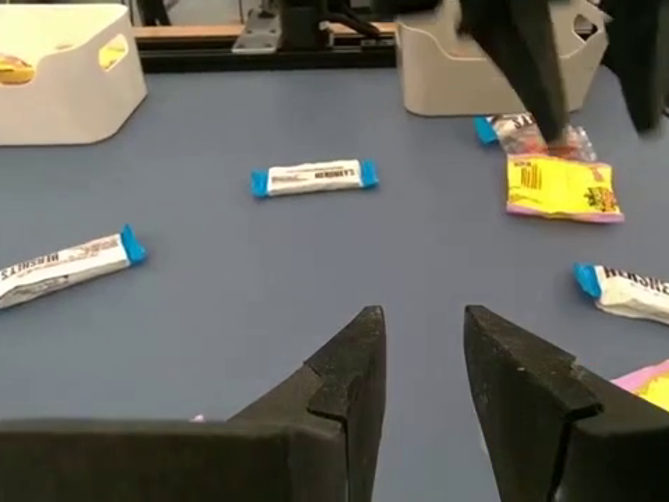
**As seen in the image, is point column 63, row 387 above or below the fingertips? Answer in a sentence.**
In the image, point column 63, row 387 is below the fingertips.

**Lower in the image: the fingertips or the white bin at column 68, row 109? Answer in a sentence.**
In the image, the fingertips appear lower than the white bin at column 68, row 109.

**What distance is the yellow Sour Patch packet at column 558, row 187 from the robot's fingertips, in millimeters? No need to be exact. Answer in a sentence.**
The yellow Sour Patch packet at column 558, row 187 sits 258 mm from the gripper's fingertips.

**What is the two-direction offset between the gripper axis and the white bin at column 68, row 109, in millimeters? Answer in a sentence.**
To center the white bin at column 68, row 109 on the tool axis, the gripper moves 274 mm to the left and 43 mm up.

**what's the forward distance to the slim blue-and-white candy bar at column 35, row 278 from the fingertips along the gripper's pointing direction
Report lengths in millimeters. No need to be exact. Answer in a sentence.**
Looking down the gripper's axis, the fingertips are behind the slim blue-and-white candy bar at column 35, row 278 by 142 mm.

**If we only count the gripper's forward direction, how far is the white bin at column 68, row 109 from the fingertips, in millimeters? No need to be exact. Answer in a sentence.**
The gripper's remaining advance to be level with the white bin at column 68, row 109 is 294 mm.

